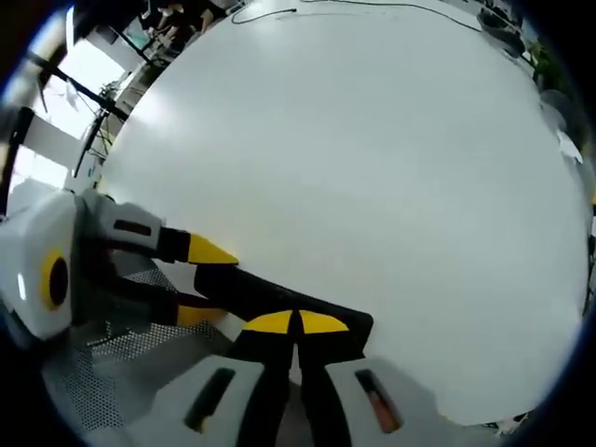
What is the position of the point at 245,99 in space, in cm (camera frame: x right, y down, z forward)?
(-6.7, -16.4, 21.2)

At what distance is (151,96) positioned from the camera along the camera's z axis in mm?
383

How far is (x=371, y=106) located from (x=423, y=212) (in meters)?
0.11

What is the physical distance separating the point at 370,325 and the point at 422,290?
4.9 cm

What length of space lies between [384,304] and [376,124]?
15.2cm

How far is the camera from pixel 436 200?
0.13 metres

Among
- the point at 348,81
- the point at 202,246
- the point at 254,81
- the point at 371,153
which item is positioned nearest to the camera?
the point at 202,246

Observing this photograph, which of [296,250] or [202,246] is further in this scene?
[296,250]

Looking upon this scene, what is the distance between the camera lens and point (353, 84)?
0.554 ft

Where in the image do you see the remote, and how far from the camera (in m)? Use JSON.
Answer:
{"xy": [270, 294], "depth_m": 0.139}

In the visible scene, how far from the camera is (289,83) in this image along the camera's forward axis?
196mm

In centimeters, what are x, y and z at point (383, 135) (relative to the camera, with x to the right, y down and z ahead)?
(7.6, -7.9, 14.9)

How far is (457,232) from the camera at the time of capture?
0.12 meters

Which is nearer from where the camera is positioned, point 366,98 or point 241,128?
point 366,98

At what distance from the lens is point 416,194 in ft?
0.43

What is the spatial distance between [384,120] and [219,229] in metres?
0.19

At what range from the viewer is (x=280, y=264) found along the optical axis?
0.15 metres

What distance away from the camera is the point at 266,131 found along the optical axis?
187mm
